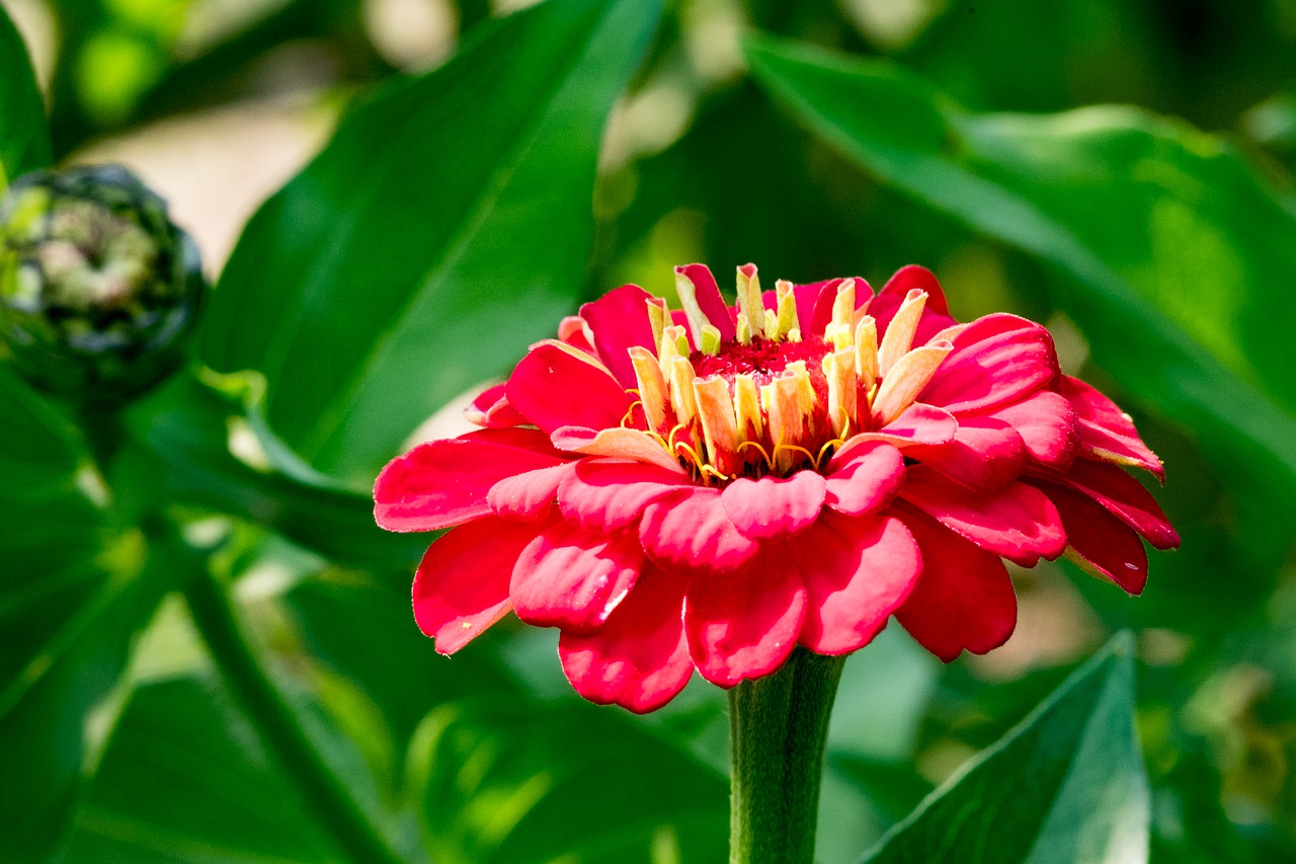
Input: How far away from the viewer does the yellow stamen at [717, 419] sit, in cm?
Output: Estimated at 17.4 centimeters.
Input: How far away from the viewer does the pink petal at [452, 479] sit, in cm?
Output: Estimated at 17.4 centimeters.
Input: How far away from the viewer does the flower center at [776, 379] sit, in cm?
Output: Estimated at 17.5 centimeters.
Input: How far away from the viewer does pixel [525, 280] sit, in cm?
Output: Estimated at 24.5 centimeters.
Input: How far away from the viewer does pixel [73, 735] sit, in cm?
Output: Estimated at 21.6 centimeters.
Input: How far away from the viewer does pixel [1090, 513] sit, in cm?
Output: Estimated at 16.8 centimeters.
